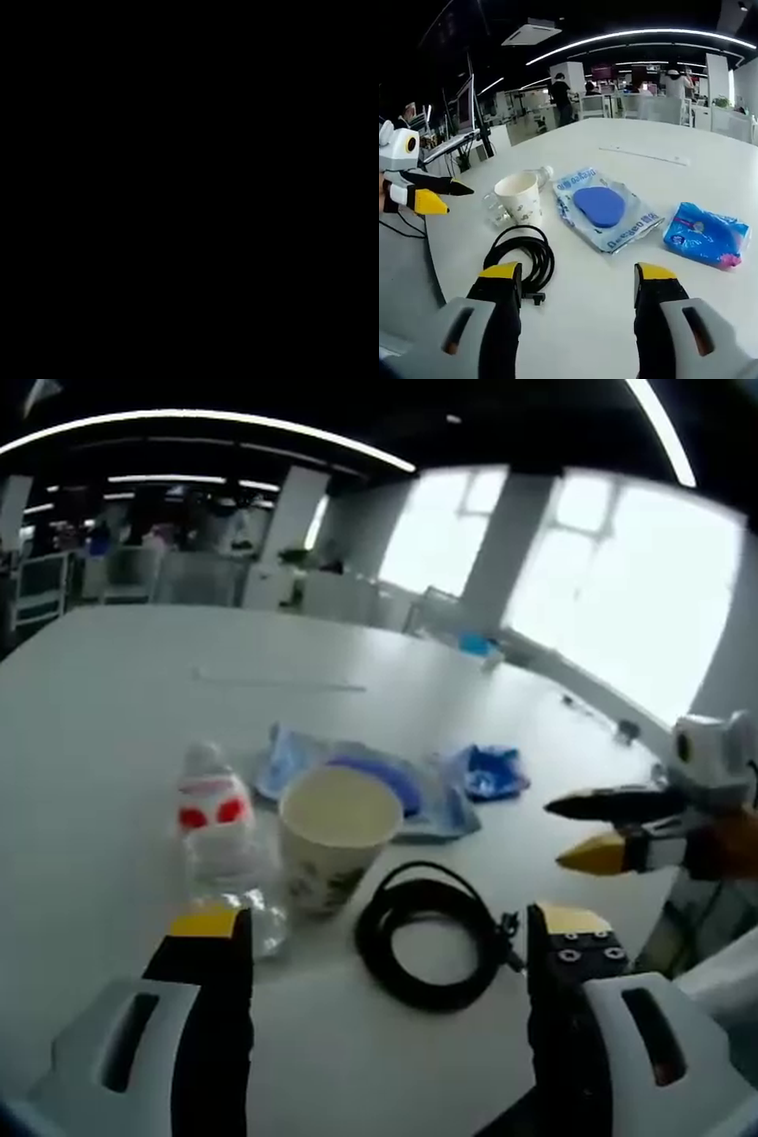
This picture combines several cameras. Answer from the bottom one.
* **depth to the small blue tissue pack seen at x=487, y=771:** 43.9 cm
* **the point at x=134, y=651 depth from viewpoint:** 46.5 cm
* **camera-to-point at x=386, y=580 distance:** 393.7 cm
* **straight-line distance the small blue tissue pack seen at x=487, y=771 to the point at x=386, y=580:** 420.1 cm
